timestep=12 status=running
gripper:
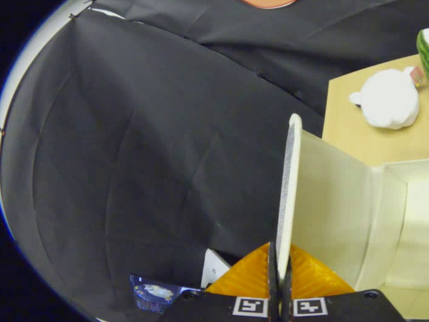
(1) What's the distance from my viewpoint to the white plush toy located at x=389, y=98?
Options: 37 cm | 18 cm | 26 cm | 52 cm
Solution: 26 cm
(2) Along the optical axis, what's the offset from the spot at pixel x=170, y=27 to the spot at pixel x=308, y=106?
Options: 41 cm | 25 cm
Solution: 25 cm
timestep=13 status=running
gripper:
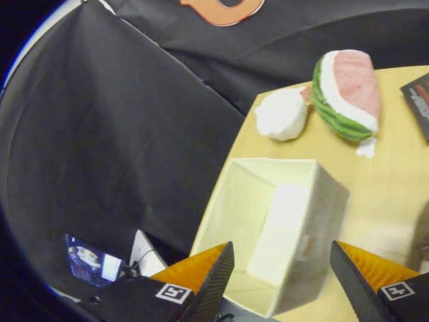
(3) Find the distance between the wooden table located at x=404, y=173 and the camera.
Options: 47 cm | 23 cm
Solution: 23 cm
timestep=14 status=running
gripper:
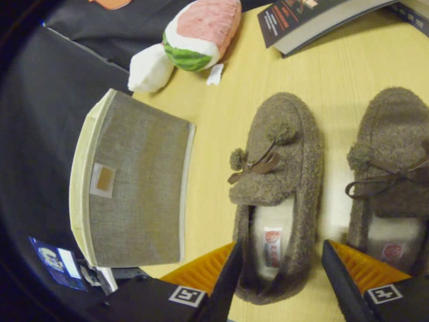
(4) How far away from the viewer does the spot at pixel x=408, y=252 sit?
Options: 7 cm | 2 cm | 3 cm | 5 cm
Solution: 7 cm
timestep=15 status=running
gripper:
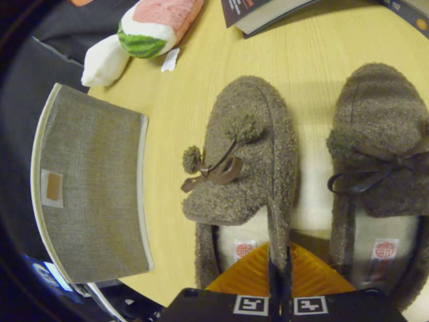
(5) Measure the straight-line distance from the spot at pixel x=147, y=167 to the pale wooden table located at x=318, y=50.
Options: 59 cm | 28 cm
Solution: 28 cm
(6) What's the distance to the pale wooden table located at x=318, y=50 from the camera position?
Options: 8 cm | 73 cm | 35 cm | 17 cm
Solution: 17 cm
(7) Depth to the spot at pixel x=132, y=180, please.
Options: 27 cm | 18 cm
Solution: 27 cm
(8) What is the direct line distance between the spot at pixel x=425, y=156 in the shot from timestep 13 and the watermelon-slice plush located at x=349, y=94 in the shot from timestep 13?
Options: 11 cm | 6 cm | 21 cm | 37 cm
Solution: 21 cm
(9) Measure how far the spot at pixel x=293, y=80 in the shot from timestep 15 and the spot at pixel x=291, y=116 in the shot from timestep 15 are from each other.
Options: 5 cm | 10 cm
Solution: 5 cm
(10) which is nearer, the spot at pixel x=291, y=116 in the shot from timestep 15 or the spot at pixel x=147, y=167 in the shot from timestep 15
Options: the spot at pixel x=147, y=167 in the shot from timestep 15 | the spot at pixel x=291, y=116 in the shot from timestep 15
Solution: the spot at pixel x=291, y=116 in the shot from timestep 15
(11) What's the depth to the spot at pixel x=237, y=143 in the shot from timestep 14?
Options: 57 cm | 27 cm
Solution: 27 cm
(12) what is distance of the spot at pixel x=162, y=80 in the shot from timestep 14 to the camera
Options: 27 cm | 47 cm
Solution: 47 cm
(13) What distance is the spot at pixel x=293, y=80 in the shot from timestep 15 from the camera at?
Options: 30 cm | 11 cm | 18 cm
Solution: 18 cm
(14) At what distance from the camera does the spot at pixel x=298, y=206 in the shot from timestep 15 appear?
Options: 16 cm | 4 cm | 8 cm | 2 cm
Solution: 16 cm
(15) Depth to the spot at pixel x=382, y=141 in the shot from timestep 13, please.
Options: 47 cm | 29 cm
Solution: 29 cm
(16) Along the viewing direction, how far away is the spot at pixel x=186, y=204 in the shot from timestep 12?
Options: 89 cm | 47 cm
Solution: 89 cm
